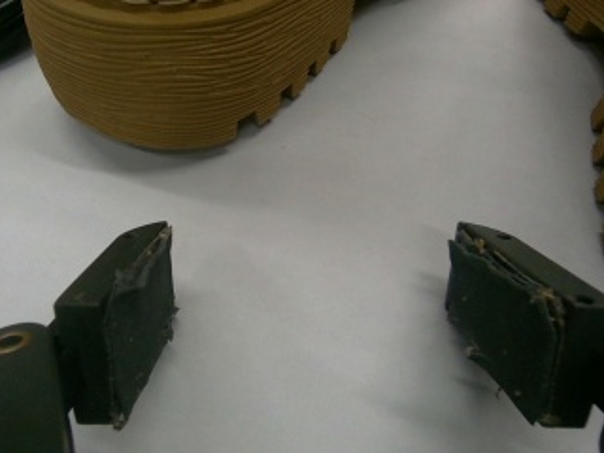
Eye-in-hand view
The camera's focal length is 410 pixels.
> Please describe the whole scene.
Two dark, worn gripper fingers reach in from the left and right sides above a plain, pale surface. Near the top left is a curved, tan-brown object with a ridged side and notches along its lower edge. Parts of similar brown, notched material are visible along the right side.
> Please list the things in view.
Two gripper fingers, brown notched objects, pale surface
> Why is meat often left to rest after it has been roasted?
Resting allows the meat to retain more of its juices when it is carved.
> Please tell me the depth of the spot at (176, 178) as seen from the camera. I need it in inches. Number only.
5.0
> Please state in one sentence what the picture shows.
The picture shows an open gripper with two dark fingers over a pale surface, with brown, ridged and notched objects near the edges of the view.
